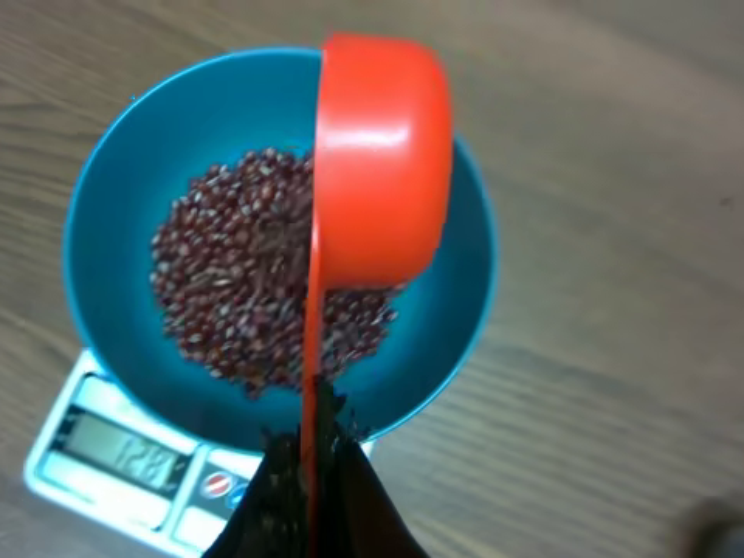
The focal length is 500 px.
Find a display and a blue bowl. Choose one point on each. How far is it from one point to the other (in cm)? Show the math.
Display: at (101, 442), depth ≈ 24.6 cm
Blue bowl: at (234, 106), depth ≈ 23.5 cm
Gap across the image ≈ 17.5 cm
Depth gap = 24.6 − 23.5 = 1.1 cm
Straight-line distance = √(gap across the image² + depth gap²) = √(17.5² + 1.1²) = 17.5 cm
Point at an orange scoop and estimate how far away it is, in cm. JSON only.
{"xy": [383, 118], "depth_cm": 9.8}
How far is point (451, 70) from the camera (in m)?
0.35
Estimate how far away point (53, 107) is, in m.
0.31
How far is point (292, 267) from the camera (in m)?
0.24
